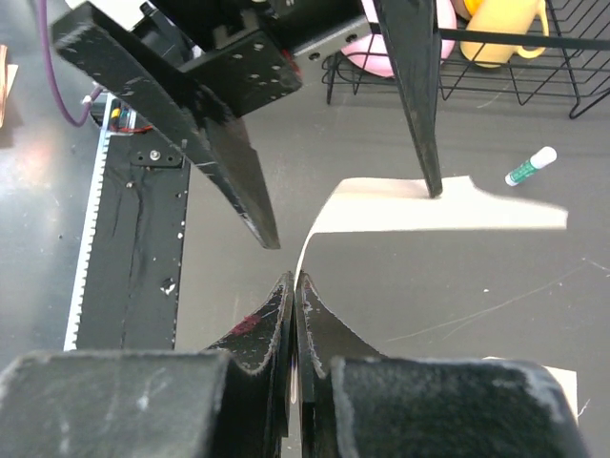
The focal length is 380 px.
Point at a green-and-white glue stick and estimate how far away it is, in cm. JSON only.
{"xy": [545, 156], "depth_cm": 46.4}
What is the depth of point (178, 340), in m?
0.46
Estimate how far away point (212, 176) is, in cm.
16.8
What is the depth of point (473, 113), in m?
0.57
